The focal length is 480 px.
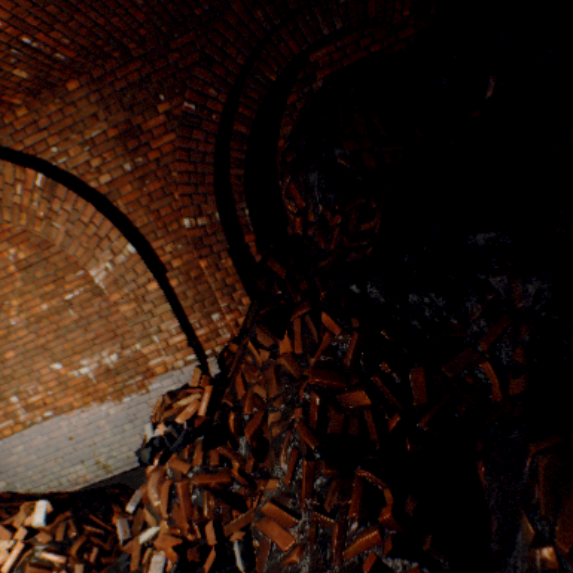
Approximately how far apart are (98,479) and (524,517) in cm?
610

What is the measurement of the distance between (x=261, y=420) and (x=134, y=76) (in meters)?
3.73

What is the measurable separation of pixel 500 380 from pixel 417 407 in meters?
0.58

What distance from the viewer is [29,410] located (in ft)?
21.2

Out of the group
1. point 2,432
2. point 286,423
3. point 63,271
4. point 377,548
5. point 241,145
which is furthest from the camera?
point 2,432

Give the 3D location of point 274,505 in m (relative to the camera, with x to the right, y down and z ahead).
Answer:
(-0.09, 1.62, 3.33)

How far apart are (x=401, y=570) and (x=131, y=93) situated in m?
5.11

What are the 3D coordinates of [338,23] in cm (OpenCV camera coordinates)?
(55, -256, 510)

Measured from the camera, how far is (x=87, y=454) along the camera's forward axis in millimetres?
6473

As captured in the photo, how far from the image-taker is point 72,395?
20.9ft

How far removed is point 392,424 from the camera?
129 inches

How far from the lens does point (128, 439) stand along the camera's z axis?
637 cm

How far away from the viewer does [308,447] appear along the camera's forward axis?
3.29 m

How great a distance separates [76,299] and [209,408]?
2.45m

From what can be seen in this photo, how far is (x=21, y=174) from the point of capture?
5512 mm

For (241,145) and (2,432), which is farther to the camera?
(2,432)

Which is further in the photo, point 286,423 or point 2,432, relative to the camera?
point 2,432

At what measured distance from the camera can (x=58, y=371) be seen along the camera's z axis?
6332mm

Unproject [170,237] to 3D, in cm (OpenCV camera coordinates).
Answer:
(-127, -50, 556)

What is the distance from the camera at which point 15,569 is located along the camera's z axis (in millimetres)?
5024

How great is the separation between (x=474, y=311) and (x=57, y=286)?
5051mm

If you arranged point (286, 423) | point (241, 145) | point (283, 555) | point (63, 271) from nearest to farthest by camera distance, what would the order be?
point (283, 555) < point (286, 423) < point (241, 145) < point (63, 271)

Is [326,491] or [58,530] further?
[58,530]
